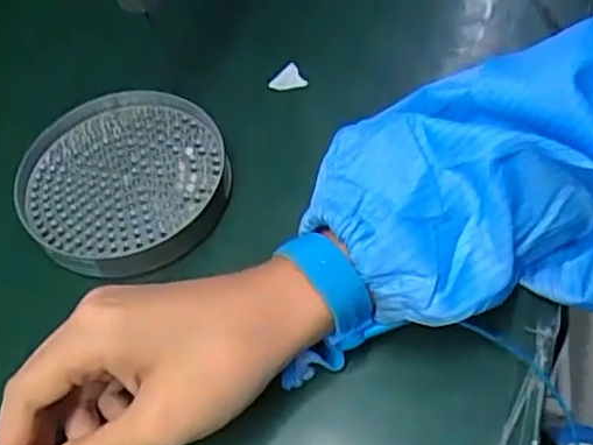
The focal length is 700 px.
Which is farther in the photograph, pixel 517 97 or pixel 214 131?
pixel 214 131

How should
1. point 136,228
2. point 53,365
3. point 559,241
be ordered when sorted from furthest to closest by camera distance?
point 136,228 > point 559,241 > point 53,365

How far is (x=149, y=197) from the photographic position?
386mm

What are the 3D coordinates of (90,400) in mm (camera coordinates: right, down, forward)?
(-92, 79, 315)

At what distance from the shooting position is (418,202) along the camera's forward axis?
0.986 feet

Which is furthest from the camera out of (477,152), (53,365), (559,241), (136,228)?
(136,228)

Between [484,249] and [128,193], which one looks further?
[128,193]

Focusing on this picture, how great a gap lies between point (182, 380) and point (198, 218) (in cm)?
12.0

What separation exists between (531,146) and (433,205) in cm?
4.8

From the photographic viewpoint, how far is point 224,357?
0.905ft

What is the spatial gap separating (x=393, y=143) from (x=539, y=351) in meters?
0.118

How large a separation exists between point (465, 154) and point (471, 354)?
95 millimetres

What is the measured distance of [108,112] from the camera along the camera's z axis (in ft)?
1.382

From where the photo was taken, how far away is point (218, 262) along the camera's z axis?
1.268ft

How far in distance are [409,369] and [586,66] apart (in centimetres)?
15.7

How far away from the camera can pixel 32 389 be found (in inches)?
10.79

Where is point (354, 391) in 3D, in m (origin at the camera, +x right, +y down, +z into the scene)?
(0.027, 0.079, 0.328)

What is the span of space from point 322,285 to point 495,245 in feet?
0.256

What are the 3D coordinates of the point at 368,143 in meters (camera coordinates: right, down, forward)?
(0.033, -0.036, 0.319)

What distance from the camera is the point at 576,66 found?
0.992ft

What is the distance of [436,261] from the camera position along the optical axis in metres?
0.298

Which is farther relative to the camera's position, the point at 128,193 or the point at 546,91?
the point at 128,193

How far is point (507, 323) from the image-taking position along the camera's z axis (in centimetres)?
32.9
